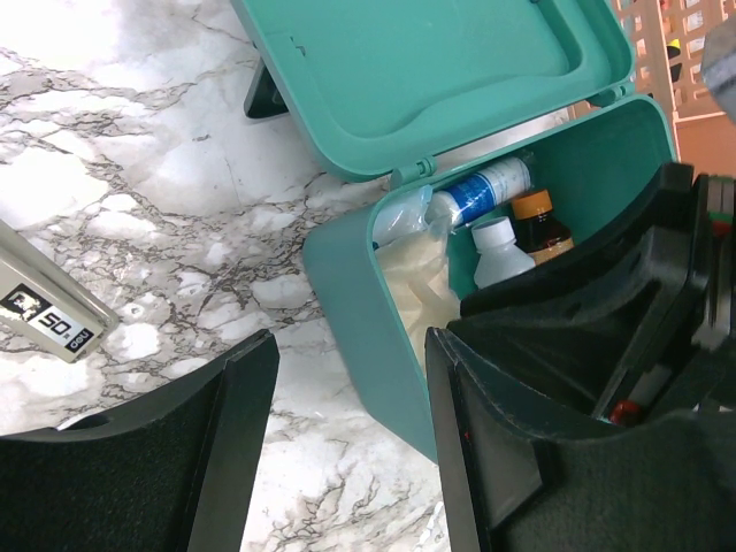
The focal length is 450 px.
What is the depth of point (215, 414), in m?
0.090
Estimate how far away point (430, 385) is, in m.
0.147
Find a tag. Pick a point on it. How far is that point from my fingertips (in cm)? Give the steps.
Where the fingertips would meet: pixel (350, 338), depth ≈ 14.9 cm
Tag: pixel (52, 321), depth ≈ 21.6 cm
Ahead = object depth - fingertip depth = 21.6 - 14.9 = 6.7 cm
Right of the fingertips ≈ -14.7 cm
Down from the fingertips ≈ 0.1 cm
Straight-line distance = √(ahead² + right² + down²) = √(6.7² + (-14.7)² + 0.1²) = 16.2 cm
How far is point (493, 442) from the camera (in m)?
0.074
